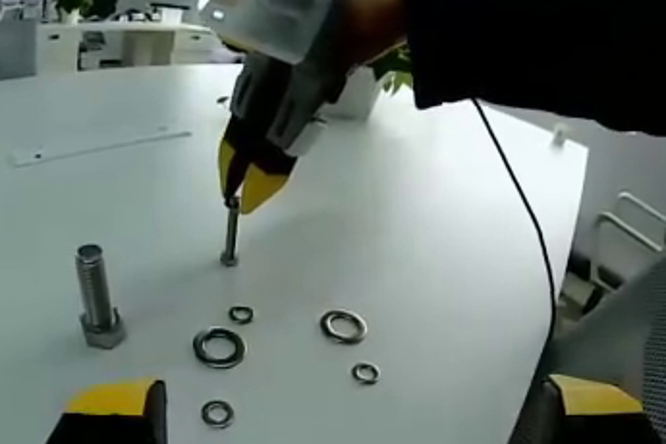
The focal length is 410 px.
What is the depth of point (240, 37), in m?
0.210
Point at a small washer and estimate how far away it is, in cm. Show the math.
Location: (333, 315)
Edges: (320, 319), (366, 334)
Span in the image = √((366 − 320)² + (334 − 319)²) = 48 px
True span ≈ 3.6 cm
Distance = focal length × true span / span in the image = 410 × 3.6 / 48 = 30.8 cm
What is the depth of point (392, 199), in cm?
54.8
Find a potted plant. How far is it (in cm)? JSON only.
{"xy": [76, 0], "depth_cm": 217.1}
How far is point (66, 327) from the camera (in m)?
0.220
